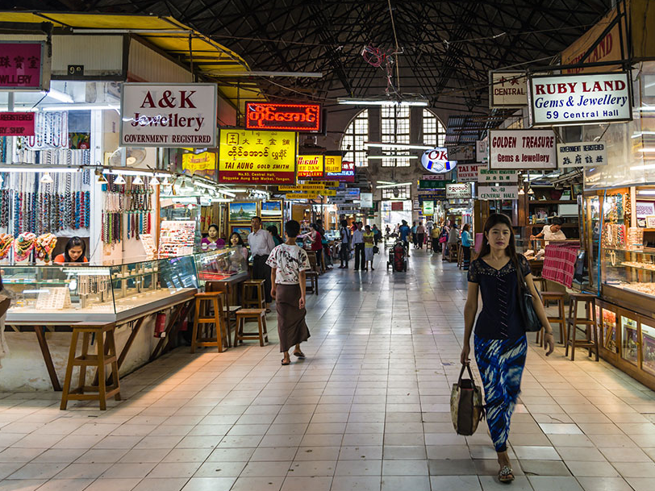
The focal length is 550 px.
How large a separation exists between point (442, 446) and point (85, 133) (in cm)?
658

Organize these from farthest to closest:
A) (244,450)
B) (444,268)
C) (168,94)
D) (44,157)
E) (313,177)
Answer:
(444,268), (313,177), (44,157), (168,94), (244,450)

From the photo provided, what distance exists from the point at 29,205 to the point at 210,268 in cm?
254

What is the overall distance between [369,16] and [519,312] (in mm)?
15930

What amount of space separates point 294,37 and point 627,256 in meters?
16.0

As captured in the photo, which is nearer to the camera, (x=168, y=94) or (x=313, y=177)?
(x=168, y=94)

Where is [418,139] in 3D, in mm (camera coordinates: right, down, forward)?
(5647, -6512, 33358)

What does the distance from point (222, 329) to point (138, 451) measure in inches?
132

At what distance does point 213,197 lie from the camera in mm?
12279

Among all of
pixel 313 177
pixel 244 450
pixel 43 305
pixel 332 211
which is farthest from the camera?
pixel 332 211

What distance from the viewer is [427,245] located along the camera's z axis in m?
33.5

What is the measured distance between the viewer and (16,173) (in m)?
8.03

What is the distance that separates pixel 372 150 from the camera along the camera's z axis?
29.7 m

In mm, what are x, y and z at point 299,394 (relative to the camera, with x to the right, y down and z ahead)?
(-244, 1381, 5117)

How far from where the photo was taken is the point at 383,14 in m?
18.3

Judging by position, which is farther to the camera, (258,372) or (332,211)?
(332,211)

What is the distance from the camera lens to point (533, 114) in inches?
238

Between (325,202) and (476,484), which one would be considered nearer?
(476,484)

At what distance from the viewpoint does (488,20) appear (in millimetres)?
14905

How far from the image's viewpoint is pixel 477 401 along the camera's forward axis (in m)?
3.32

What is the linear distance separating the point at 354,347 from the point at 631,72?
467 centimetres

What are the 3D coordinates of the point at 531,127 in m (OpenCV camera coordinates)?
(2.57, -1.48, 6.63)

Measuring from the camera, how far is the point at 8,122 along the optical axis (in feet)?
22.0
